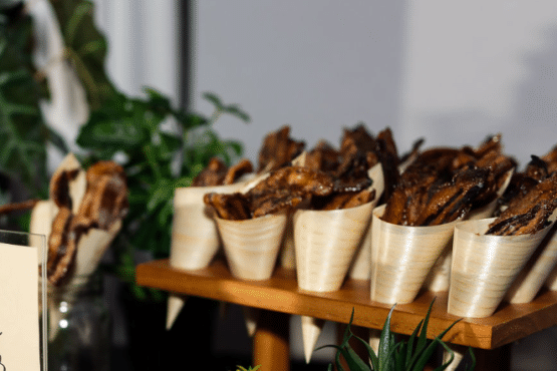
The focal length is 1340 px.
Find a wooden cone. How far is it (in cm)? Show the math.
Position in the image: (486, 267)
Endpoints: (452, 314), (546, 227)
Span in pixels = √((546 − 452)² + (314 − 227)²) = 128 px
Actual span ≈ 8.6 cm
Depth = focal length × actual span ÷ span in pixels = 1340 × 8.6 ÷ 128 = 90.0 cm
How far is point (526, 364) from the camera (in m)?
1.28
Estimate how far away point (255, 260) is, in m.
1.00
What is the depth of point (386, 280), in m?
0.94
